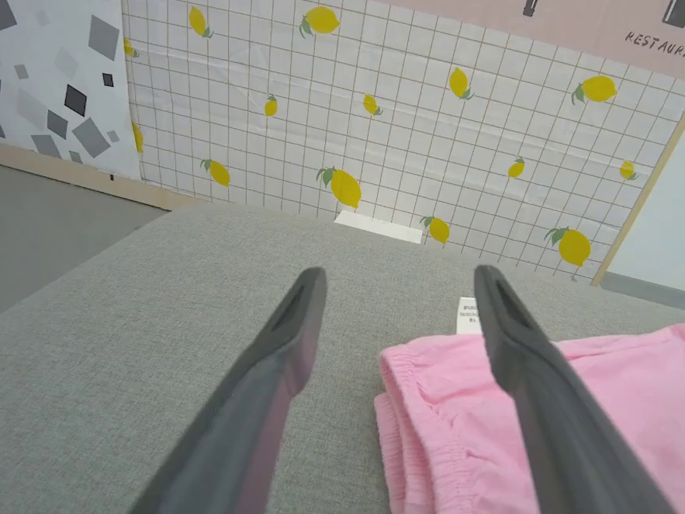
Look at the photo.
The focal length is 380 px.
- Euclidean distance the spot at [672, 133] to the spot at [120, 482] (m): 1.015
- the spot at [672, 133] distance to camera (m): 0.710
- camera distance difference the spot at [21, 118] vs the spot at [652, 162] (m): 0.371
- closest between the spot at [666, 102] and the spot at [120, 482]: spot at [120, 482]
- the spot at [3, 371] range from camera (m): 0.257
